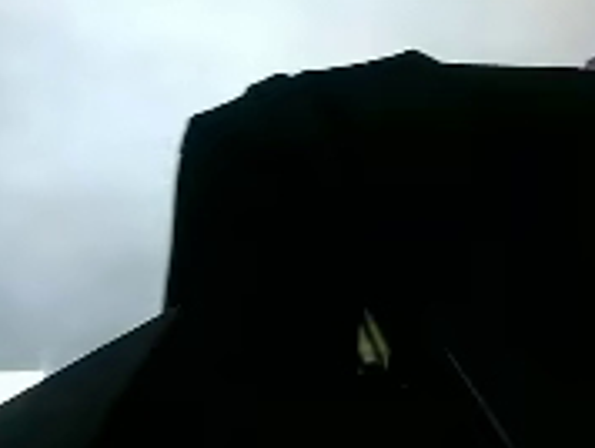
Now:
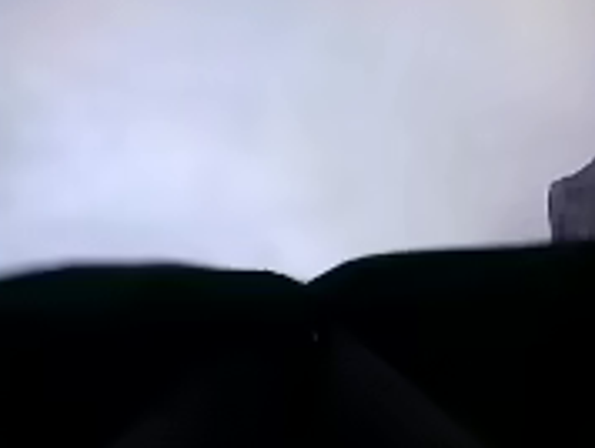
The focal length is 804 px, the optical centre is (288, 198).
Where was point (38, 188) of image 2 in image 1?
out of view
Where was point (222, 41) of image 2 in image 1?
[179, 14]
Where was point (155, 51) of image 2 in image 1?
[106, 28]
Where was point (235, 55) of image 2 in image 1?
[194, 29]
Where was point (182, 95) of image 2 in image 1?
[137, 75]
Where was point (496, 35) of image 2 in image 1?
out of view
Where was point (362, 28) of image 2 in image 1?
out of view
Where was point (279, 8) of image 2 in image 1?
out of view
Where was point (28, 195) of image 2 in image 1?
out of view
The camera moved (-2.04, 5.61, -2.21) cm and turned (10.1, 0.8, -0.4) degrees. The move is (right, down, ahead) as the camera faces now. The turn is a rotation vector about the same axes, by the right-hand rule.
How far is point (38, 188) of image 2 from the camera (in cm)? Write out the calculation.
Same point in image 1: out of view, so can't triangulate
Depth by eye ≈ 35.7 cm
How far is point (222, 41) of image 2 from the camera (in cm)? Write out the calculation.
Same point in image 1: (179, 14)
Lens distortion: small
Without the rotation = (179, 14) rotated by (-10.1, -0.8, 0.4) degrees = (171, 158)
Parallax in y = 158 - 41 = 117 px
Pixels from centre = 158 - 198 = -40 px
Depth = (focal length * move down - pixels from centre * move ahead) / parallax = (804 * 5.61 - (-40) * (-2.21)) / 117 = (4510.44 - 88.4) / 117 = 4422.04 / 117 = 37.8 cm
